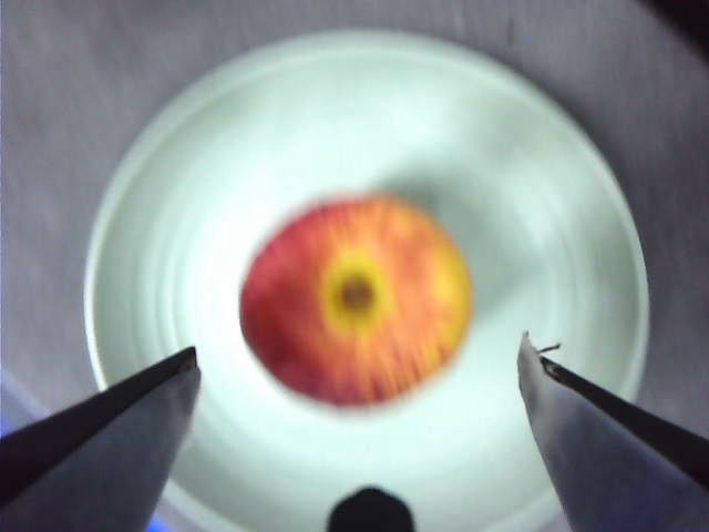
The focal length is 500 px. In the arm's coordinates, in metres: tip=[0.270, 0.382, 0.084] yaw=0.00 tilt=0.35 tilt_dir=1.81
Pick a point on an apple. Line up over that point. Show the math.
Apple: pixel (355, 298)
Going straight down, the gripper lands at: (364, 357)
Gap right in the picture ≈ -0.003 m
Gap up in the picture ≈ 0.017 m
Picture right, in the arm's axes = (cos(yaw), sin(yaw)) = (cos(0.00), sin(0.00)) = (1.000, 0.000)
Picture up, in the arm's axes = (-sin(yaw), cos(yaw)) = (0.000, 1.000)
Move = gap right × picture right + gap up × picture up = -0.003 × (1.000, 0.000) + 0.017 × (0.000, 1.000) = (-0.003, 0.017) m
New position = tip + move = (0.270, 0.382) + (-0.003, 0.017) = (0.267, 0.399) m
Distance to move = √((-0.003)² + 0.017²) = 0.017 m
Already lined up (within 0.02 m)? 0.017 < 0.02, so yes
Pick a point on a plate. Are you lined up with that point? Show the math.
Plate: pixel (198, 165)
Going straight down, the gripper lands at: (364, 357)
Gap right in the picture ≈ -0.070 m
Gap up in the picture ≈ 0.062 m
Picture right, in the arm's axes = (cos(yaw), sin(yaw)) = (cos(0.00), sin(0.00)) = (1.000, 0.000)
Picture up, in the arm's axes = (-sin(yaw), cos(yaw)) = (0.000, 1.000)
Move = gap right × picture right + gap up × picture up = -0.070 × (1.000, 0.000) + 0.062 × (0.000, 1.000) = (-0.070, 0.062) m
New position = tip + move = (0.270, 0.382) + (-0.070, 0.062) = (0.200, 0.444) m
Distance to move = √((-0.070)² + 0.062²) = 0.094 m
Lined up (within 0.02 m)? 0.094 ≥ 0.02, so no
